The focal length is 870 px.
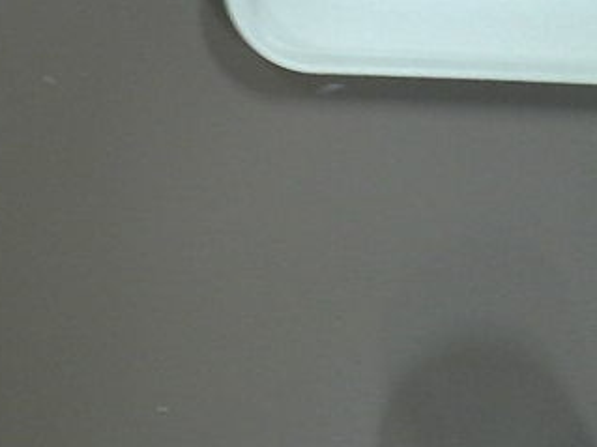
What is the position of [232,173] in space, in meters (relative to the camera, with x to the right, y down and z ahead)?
(-0.024, -0.019, 0.321)

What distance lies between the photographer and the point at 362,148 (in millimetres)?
332

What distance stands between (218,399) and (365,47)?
142 mm

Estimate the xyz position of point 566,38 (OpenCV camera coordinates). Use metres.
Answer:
(0.101, -0.071, 0.347)

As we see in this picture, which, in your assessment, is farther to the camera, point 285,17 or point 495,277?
point 495,277

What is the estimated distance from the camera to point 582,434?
0.356 meters

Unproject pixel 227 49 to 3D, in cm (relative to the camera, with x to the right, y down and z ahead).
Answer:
(-2.6, -6.4, 31.9)

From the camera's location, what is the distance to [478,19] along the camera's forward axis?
0.339m

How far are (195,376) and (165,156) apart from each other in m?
0.082

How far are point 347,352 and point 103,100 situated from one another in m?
0.131

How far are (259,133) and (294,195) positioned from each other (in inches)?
1.04

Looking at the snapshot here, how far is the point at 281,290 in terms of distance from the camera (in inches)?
12.85

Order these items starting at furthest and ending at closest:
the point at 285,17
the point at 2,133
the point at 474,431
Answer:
the point at 474,431 → the point at 285,17 → the point at 2,133

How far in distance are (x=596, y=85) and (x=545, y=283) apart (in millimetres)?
79

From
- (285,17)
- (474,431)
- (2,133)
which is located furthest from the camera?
(474,431)

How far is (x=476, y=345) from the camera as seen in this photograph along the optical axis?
0.345 metres

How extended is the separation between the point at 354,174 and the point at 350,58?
43 mm

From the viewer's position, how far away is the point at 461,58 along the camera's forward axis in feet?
1.106

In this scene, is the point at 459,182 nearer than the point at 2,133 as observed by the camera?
No

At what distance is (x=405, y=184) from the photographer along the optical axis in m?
0.336

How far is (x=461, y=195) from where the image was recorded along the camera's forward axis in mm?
342

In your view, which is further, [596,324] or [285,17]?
[596,324]

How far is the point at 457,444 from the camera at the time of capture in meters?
0.344
